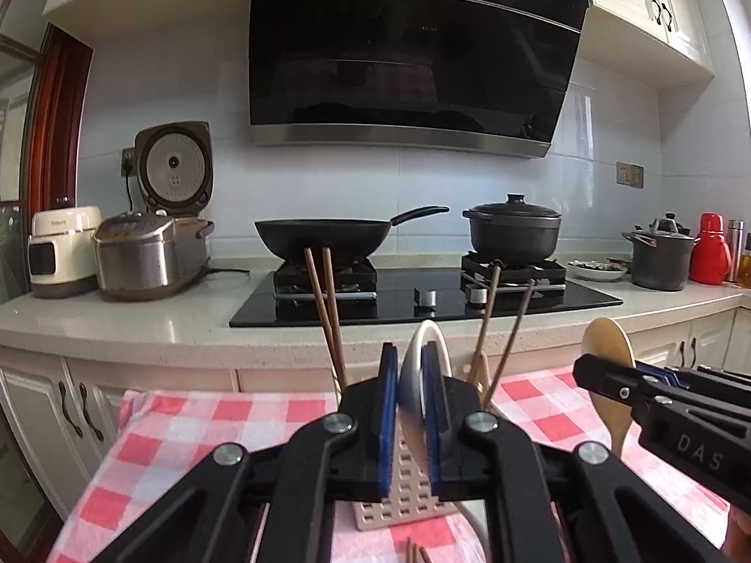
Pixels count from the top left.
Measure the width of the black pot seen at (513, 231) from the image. The black pot seen at (513, 231): about 215 mm.
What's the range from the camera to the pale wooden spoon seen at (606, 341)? Looks like 165 mm.
